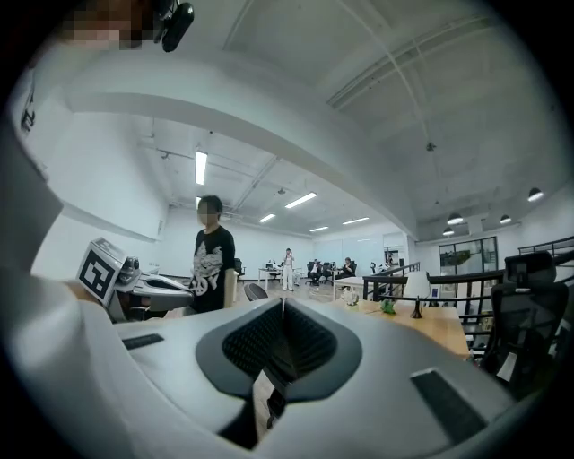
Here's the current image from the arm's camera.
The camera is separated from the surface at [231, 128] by 0.85m.
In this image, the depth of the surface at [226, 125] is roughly 0.82m.
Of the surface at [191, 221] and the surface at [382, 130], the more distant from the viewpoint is the surface at [191, 221].
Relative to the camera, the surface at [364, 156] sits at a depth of 1.91m.
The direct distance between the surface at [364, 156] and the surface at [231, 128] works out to 2.06m.
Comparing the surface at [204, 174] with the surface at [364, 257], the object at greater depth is the surface at [364, 257].
